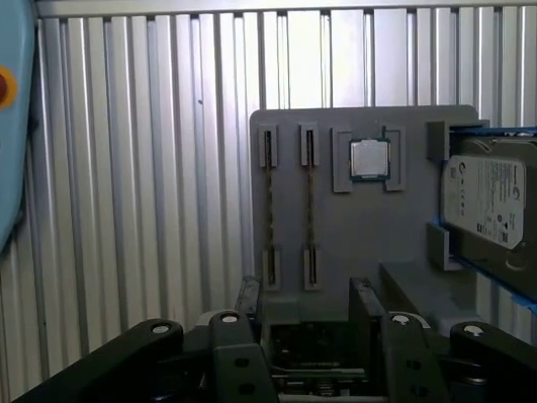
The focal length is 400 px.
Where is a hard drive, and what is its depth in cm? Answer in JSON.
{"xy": [514, 223], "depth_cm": 25.5}
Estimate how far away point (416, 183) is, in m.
0.36
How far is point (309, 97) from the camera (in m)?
0.36
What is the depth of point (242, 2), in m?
0.36
